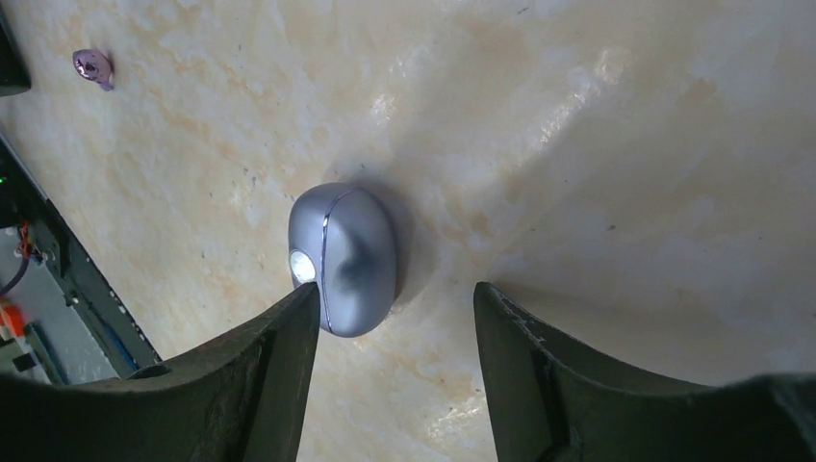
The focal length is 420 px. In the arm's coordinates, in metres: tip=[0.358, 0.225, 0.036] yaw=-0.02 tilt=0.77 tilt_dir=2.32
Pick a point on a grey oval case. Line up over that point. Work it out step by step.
Grey oval case: at (344, 259)
Spot straight below the gripper: (426, 271)
Offset right in the picture ≈ -0.017 m
Offset up in the picture ≈ 0.012 m
Picture right, in the arm's axes = (cos(yaw), sin(yaw)) = (cos(-0.02), sin(-0.02)) = (1.000, -0.020)
Picture up, in the arm's axes = (-sin(yaw), cos(yaw)) = (0.020, 1.000)
Move = offset right × picture right + offset up × picture up = -0.017 × (1.000, -0.020) + 0.012 × (0.020, 1.000) = (-0.017, 0.012) m
Target = tip + move = (0.358, 0.225) + (-0.017, 0.012) = (0.341, 0.237) m
Distance to move = √((-0.017)² + 0.012²) = 0.021 m
Lined up to begin with (within 0.02 m)? 0.021 ≥ 0.02, so no
